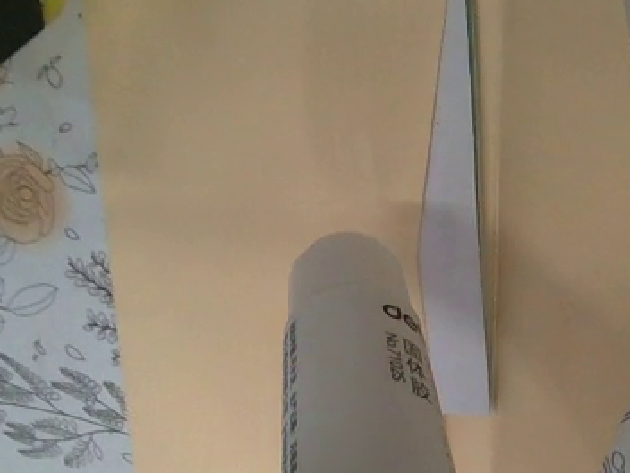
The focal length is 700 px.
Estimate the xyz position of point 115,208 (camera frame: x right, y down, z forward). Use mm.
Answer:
(-55, -7, 202)

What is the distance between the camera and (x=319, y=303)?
11.8cm

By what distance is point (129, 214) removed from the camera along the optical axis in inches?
7.88

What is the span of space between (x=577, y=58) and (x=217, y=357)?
4.72 inches

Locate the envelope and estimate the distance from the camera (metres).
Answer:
[249,151], 0.182 metres

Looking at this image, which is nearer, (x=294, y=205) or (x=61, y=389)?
(x=294, y=205)

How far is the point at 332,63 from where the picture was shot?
6.72 inches

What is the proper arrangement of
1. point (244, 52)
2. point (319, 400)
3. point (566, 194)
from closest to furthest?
point (319, 400) < point (566, 194) < point (244, 52)

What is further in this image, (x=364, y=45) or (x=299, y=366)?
(x=364, y=45)

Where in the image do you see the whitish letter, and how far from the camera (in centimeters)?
(455, 269), 16.6 centimeters

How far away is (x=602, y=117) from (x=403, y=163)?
0.046 meters

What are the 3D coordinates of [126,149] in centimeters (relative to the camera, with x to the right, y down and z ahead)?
(-5.1, -2.3, 19.7)

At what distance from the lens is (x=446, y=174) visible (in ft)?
0.537

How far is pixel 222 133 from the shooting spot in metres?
0.185

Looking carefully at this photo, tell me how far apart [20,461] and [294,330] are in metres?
0.162

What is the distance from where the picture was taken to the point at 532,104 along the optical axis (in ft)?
0.511

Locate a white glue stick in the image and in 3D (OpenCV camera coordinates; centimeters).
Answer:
(357,418), at (0.6, 2.4, 9.1)

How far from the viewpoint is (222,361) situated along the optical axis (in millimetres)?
196

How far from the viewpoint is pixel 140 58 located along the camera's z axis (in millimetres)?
191
